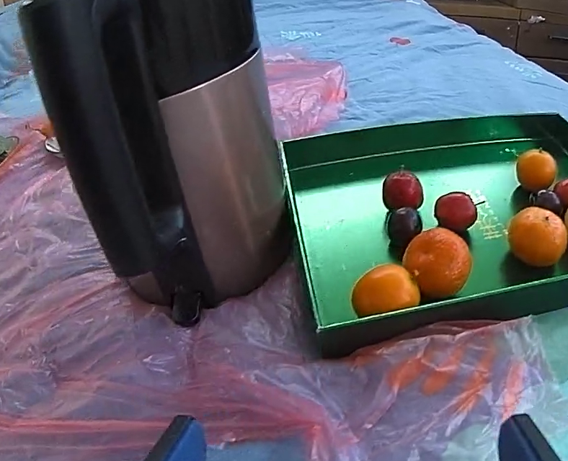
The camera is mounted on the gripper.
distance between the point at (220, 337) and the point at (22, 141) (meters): 0.527
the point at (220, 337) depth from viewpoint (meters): 0.273
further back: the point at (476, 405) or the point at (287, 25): point at (287, 25)
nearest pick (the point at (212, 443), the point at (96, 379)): point at (212, 443)
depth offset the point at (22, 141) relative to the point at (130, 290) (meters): 0.263
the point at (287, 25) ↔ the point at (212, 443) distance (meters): 0.897
